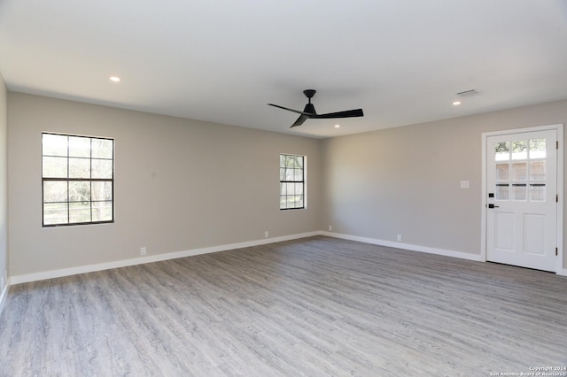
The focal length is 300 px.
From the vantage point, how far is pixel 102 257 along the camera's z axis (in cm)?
466

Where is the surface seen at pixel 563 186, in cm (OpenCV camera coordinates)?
(408, -3, 441)

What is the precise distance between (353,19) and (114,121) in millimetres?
4039

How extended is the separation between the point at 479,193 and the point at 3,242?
6895 mm

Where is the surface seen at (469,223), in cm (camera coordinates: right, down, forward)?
(327, 62, 534)

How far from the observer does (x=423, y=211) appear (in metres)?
5.95

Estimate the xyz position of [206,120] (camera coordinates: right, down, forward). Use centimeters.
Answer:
(-146, -129, 578)

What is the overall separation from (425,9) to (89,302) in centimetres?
422

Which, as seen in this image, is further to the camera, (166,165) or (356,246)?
(356,246)

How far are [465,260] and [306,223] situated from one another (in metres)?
3.49

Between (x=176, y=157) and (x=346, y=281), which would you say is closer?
(x=346, y=281)

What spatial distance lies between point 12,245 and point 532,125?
762 centimetres

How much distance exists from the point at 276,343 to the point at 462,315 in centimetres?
191

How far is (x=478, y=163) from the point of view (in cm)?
522

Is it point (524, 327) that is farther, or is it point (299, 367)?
point (524, 327)

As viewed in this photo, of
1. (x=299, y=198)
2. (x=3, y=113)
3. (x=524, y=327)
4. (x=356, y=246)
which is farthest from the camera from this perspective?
(x=299, y=198)

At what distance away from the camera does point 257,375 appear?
2068 millimetres

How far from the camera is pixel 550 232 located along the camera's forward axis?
4531mm

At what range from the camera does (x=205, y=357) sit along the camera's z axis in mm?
2281

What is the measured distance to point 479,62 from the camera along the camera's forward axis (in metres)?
3.04

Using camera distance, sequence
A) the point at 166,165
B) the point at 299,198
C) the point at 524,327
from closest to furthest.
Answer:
the point at 524,327
the point at 166,165
the point at 299,198

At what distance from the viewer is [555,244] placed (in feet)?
14.7

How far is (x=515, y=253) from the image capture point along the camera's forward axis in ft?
16.0
